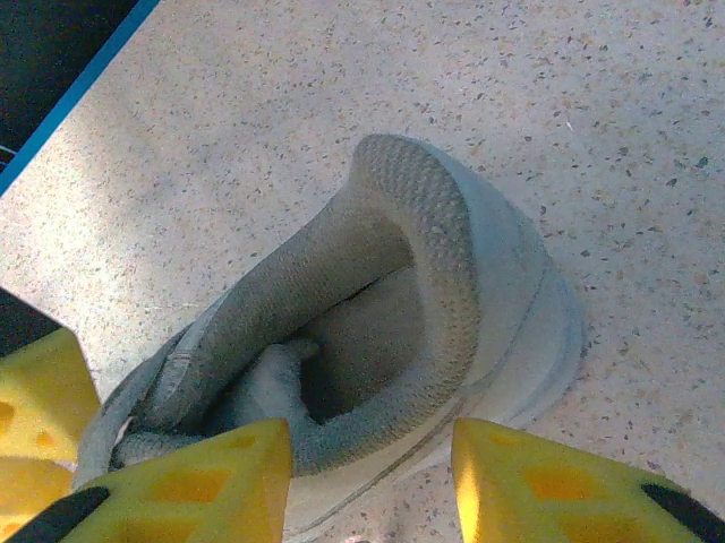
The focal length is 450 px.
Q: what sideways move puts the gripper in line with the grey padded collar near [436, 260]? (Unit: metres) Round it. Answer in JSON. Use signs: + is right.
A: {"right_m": 0.01}
